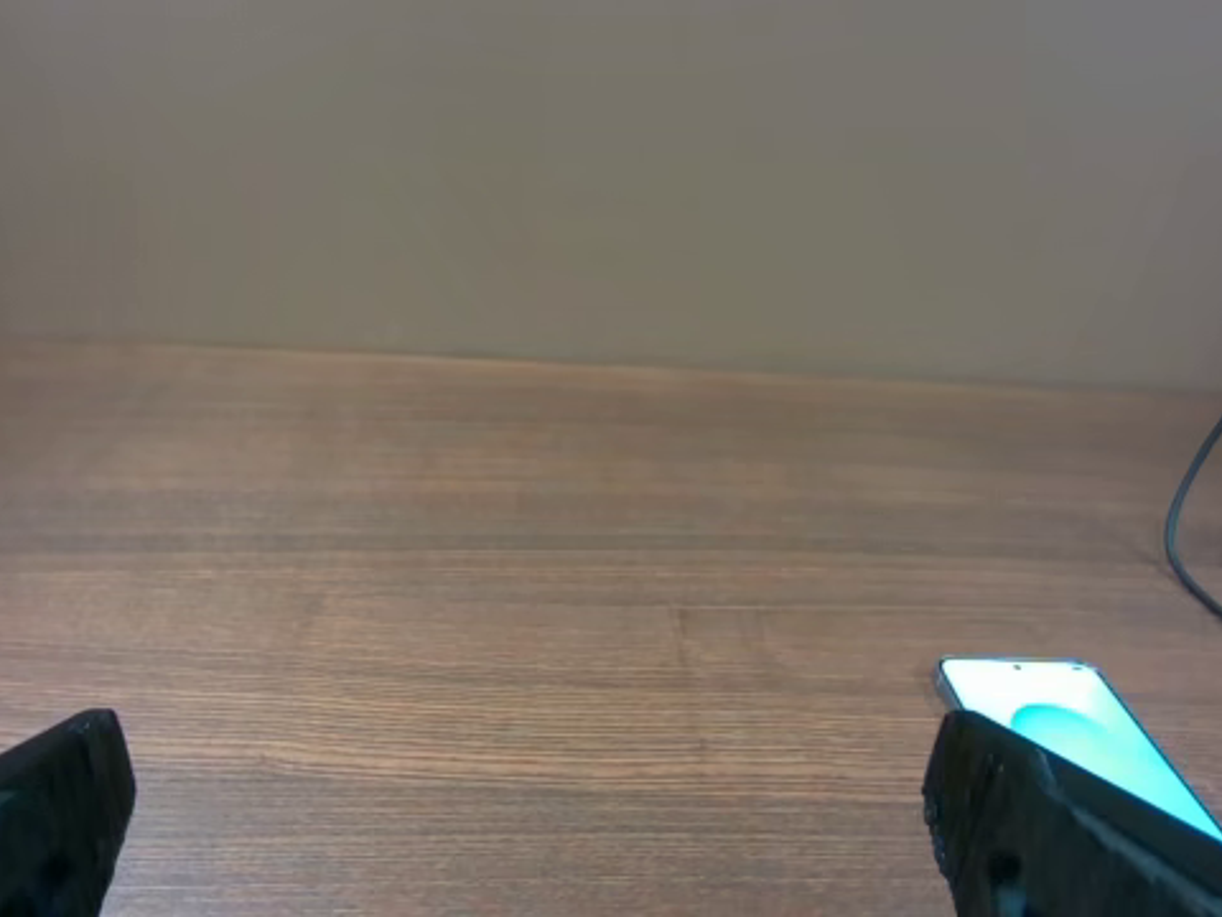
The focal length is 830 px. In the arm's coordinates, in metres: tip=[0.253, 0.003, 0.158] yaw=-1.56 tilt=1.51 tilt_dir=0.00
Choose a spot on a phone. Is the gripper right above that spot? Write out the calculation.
Phone: pixel (1050, 699)
Going straight down, the gripper lands: below the picture
Gap right in the picture ≈ 0.220 m
Gap up in the picture ≈ 0.178 m
Picture right, in the arm's axes = (cos(yaw), sin(yaw)) = (cos(-1.56), sin(-1.56)) = (0.011, -1.000)
Picture up, in the arm's axes = (-sin(yaw), cos(yaw)) = (1.000, 0.011)
Move = gap right × picture right + gap up × picture up = 0.220 × (0.011, -1.000) + 0.178 × (1.000, 0.011) = (0.180, -0.218) m
Target = tip + move = (0.253, 0.003) + (0.180, -0.218) = (0.433, -0.215) m
Distance to move = √(0.180² + (-0.218)²) = 0.283 m
Lined up (within 0.02 m)? 0.283 ≥ 0.02, so no
